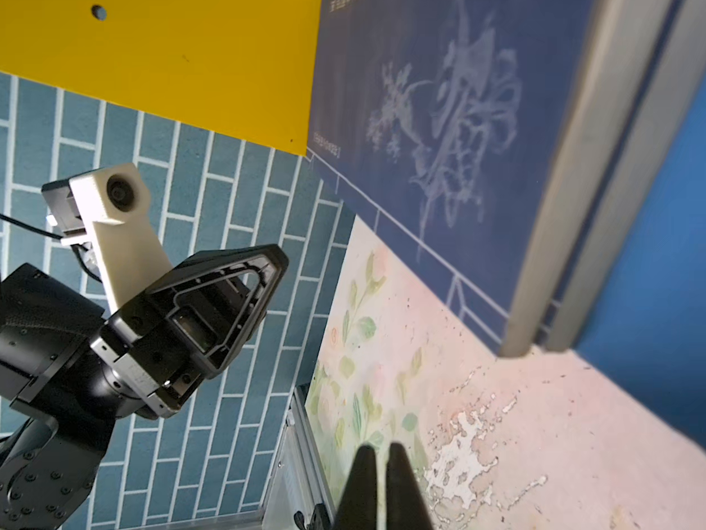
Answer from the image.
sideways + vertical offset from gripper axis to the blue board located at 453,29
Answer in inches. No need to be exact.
1 inch to the right, then 4 inches up

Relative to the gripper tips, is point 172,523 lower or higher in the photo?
lower

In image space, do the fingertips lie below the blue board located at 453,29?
yes

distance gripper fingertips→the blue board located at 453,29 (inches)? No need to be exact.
4 inches

